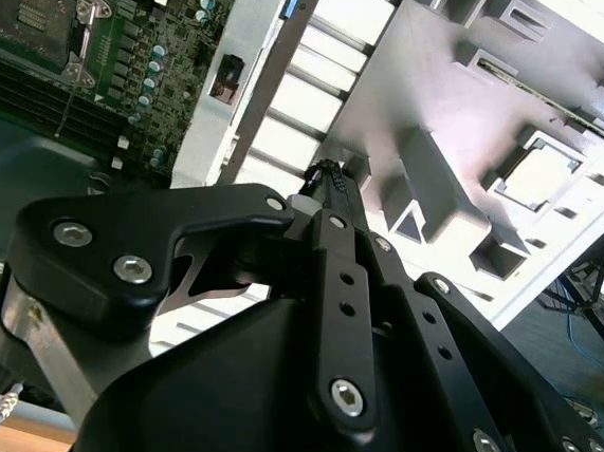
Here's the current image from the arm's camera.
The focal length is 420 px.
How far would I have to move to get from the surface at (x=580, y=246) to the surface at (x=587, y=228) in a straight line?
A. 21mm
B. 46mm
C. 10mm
A
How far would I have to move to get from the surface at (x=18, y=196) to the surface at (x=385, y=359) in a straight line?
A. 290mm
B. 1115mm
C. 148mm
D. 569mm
A
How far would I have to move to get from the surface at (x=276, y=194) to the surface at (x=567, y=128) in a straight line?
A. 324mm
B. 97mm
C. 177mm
A
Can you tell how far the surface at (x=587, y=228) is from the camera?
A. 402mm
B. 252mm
A
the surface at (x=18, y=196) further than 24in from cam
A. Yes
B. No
B
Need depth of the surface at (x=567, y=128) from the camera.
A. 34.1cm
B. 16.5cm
A
